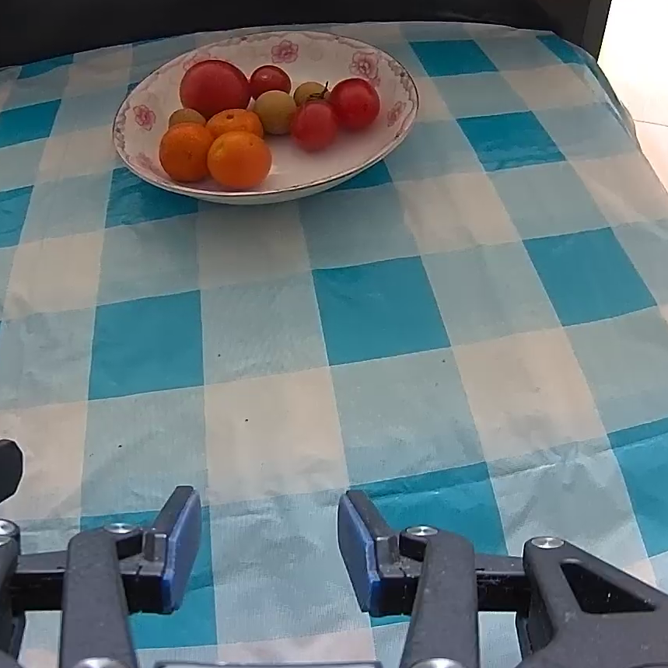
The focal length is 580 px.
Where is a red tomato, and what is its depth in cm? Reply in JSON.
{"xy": [354, 103], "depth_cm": 30.9}
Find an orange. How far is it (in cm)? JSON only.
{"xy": [238, 159], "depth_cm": 28.8}
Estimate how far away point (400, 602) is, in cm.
9.5
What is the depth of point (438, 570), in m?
0.082
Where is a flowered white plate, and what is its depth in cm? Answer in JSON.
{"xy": [320, 57], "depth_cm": 35.7}
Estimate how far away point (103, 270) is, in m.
0.302
